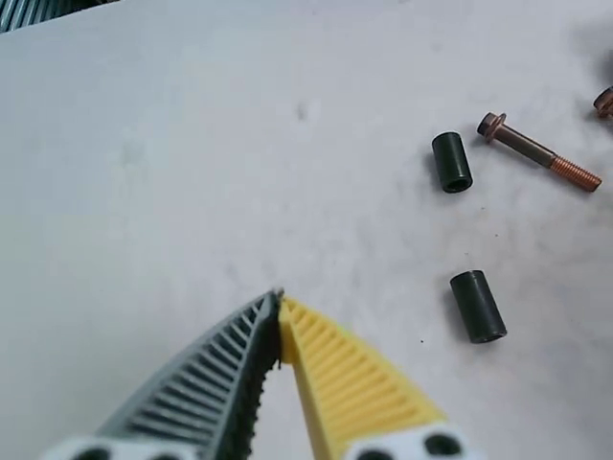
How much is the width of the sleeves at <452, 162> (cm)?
1.9 cm
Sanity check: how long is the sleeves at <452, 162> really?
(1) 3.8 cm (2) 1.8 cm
1
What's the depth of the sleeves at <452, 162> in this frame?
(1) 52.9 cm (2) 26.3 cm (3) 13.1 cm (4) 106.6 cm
2
